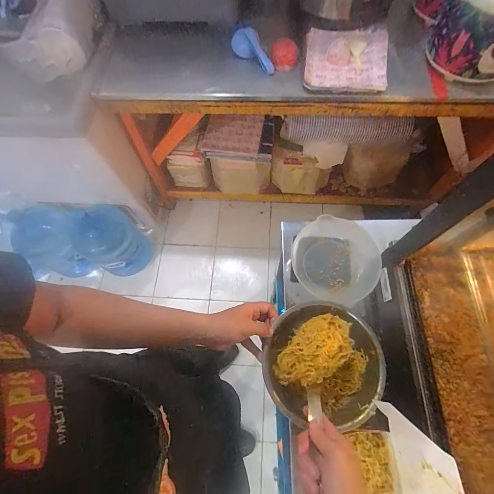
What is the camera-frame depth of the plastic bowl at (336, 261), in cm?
58.0
